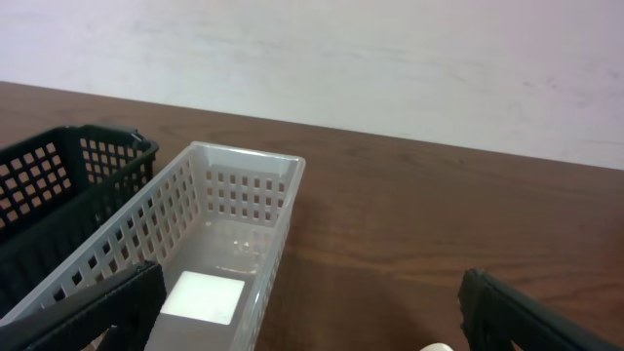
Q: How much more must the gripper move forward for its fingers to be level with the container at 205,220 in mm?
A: 225 mm forward.
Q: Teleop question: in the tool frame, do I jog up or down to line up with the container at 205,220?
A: It's down in the gripper's frame.
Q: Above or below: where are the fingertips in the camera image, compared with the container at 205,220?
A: The fingertips appear below the container at 205,220 in the camera image.
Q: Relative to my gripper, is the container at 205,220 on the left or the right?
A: From what I can see, left.
